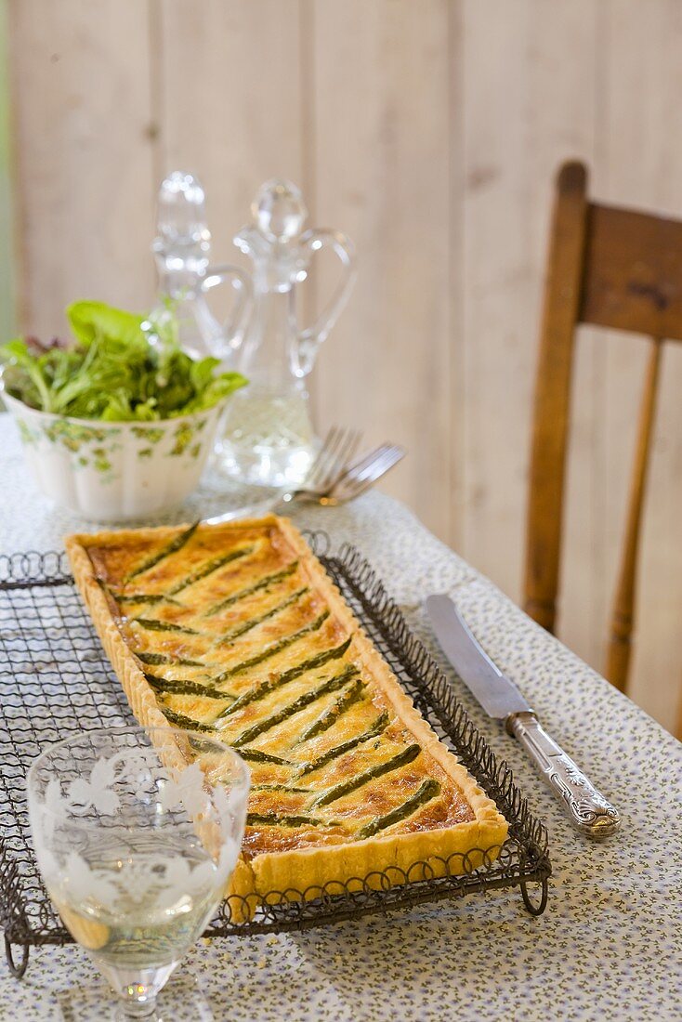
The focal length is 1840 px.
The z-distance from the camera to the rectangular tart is 0.865 m.
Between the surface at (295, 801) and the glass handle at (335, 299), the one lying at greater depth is the glass handle at (335, 299).
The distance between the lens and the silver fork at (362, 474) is 1.210 m.
